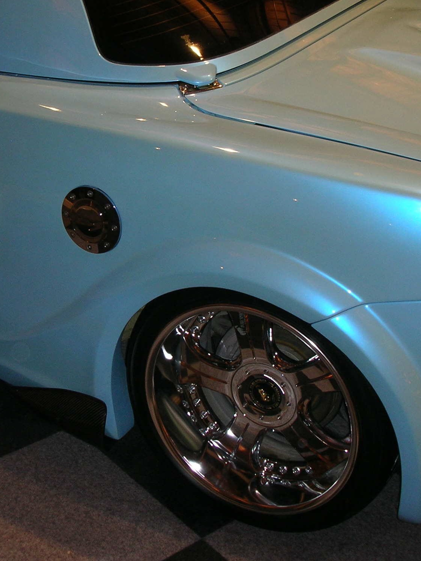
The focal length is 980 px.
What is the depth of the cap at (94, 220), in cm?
214.9
